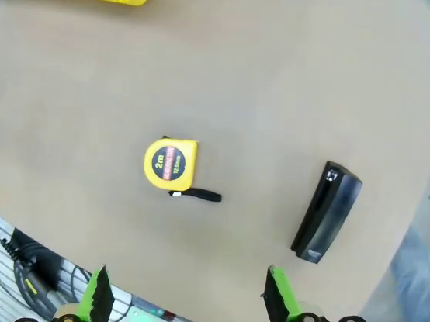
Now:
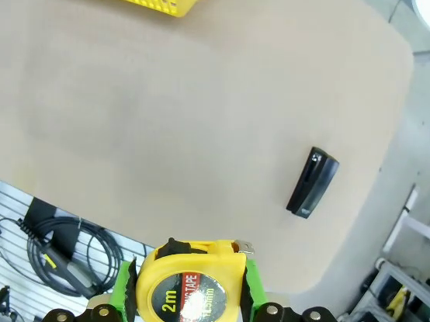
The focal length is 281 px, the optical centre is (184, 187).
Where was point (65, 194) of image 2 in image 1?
[25, 215]
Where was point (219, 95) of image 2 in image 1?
[191, 94]
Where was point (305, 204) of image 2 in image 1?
[315, 242]
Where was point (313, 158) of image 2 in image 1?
[328, 177]
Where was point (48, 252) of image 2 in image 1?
[29, 277]
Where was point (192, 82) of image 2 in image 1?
[156, 81]
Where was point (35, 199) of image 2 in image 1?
hidden
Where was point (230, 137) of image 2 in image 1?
[208, 150]
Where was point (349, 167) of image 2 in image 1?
[382, 190]
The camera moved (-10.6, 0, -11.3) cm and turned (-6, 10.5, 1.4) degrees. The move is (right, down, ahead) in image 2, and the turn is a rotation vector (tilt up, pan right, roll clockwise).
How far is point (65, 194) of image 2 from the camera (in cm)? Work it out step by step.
Match in image 1: (25, 215)
Lens distortion: too large to triangulate
Depth by eye: about 44.2 cm
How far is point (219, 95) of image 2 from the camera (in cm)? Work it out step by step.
Match in image 1: (191, 94)
Lens distortion: small
Corrected for the turn = (191, 94) rotated by (6, -10.5, -1.4) degrees = (135, 59)
Parallax in x = 135 - 219 = -84 px
Pixels from centre = 135 - 184 = -49 px
Depth = (focal length * move right - pixels from centre * move ahead) / parallax = (281 * (-10.6) - (-49) * (-11.3)) / (-84) = (-2978.6 - 553.7) / (-84) = -3532.3 / (-84) = 42.1 cm
